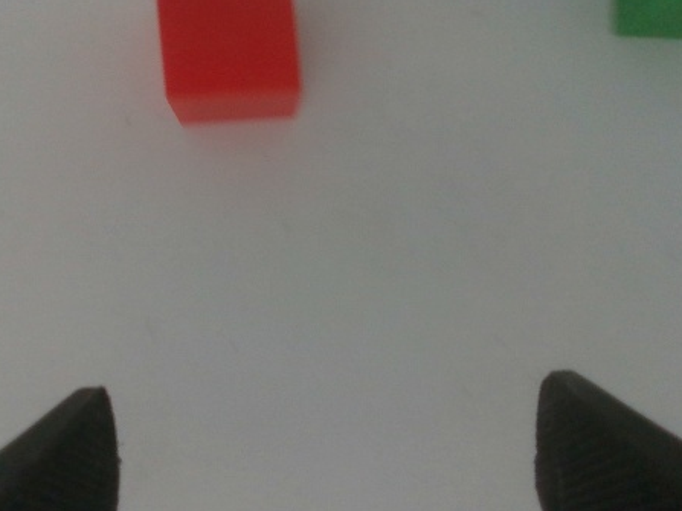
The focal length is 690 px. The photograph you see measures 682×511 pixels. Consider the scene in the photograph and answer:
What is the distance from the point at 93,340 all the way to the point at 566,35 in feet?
0.84

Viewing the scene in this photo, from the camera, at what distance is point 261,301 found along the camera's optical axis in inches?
11.89

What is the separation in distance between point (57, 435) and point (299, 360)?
8.24 inches

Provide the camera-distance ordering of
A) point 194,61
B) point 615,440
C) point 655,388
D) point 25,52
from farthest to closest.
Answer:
point 655,388 > point 25,52 > point 194,61 > point 615,440

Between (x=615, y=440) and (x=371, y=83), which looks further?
(x=371, y=83)

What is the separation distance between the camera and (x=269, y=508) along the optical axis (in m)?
0.30

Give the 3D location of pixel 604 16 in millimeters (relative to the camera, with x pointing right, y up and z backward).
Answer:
(124, 113, -333)

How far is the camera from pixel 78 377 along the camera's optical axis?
0.949 feet

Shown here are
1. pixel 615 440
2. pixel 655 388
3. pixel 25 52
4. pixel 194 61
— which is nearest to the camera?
pixel 615 440

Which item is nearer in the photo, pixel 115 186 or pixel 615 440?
pixel 615 440

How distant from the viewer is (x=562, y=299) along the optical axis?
0.32 meters

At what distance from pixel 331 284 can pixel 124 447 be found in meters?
0.11

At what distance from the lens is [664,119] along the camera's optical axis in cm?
33.2

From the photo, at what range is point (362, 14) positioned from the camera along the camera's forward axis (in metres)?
0.32

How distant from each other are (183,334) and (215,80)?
4.30 inches

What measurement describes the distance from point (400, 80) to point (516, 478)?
185mm

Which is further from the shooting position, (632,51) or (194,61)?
(632,51)

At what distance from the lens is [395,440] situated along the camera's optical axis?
305mm

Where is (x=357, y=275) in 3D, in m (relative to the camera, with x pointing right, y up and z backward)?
(0.007, -0.009, -0.308)

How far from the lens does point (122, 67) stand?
11.88 inches

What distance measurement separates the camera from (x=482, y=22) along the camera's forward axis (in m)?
0.33

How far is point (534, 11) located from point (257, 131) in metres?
0.14

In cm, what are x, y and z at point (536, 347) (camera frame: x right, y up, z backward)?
(8.8, -4.1, -31.6)
